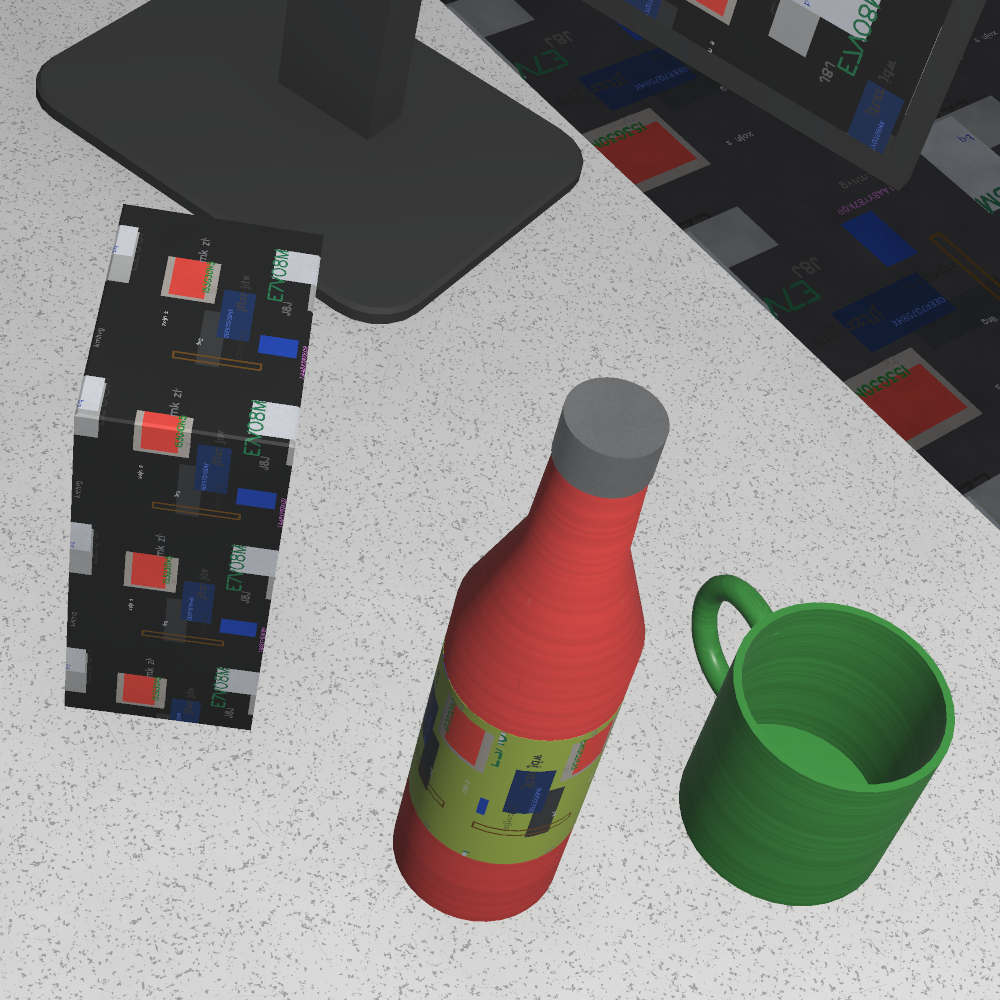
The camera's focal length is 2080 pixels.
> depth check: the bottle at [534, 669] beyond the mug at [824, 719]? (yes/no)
No
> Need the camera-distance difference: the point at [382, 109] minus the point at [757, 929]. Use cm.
Roughly 21.8 cm farther from the camera.
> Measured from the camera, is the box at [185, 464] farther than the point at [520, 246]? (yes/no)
No
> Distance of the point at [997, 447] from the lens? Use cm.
The point at [997, 447] sits about 188.1 cm away.
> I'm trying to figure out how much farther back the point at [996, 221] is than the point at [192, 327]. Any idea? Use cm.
142.6 cm farther.
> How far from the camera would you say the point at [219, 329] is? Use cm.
It's 66.5 cm away.
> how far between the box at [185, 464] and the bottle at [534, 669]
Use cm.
I'd say 12.8 cm.
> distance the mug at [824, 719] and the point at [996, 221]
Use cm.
~140.2 cm
